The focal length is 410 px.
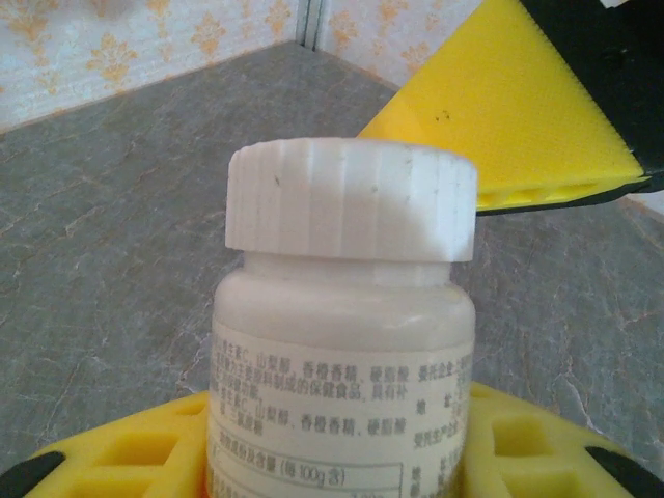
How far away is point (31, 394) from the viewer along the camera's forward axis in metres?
0.242

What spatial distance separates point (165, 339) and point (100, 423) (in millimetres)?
63

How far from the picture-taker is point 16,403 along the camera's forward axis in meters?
0.237

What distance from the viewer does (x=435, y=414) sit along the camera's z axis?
2.12 inches

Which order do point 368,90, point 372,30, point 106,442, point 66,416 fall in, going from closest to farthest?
point 106,442, point 66,416, point 368,90, point 372,30

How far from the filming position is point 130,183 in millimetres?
379

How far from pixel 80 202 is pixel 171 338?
0.536 feet

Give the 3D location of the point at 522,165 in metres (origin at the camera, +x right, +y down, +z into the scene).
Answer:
(0.043, -0.019, 0.090)

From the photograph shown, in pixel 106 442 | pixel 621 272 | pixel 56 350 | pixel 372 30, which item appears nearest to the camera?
pixel 106 442

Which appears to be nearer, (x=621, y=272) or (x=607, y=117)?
(x=607, y=117)

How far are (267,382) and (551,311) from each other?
0.375 metres

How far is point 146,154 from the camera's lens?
16.17 inches

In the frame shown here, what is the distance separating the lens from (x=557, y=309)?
1.199ft

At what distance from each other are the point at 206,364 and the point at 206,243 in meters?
0.112

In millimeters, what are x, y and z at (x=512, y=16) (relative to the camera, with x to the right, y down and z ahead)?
(45, -57, 98)

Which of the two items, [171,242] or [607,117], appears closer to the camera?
[607,117]

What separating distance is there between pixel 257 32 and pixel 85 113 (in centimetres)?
29.7

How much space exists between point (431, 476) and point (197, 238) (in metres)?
0.321

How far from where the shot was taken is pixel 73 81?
430 millimetres

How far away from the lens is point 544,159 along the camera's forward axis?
0.090 meters

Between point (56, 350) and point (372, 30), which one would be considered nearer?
point (56, 350)

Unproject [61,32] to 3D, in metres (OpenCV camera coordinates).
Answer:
(-0.262, -0.215, 0.399)

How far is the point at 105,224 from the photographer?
1.113 feet
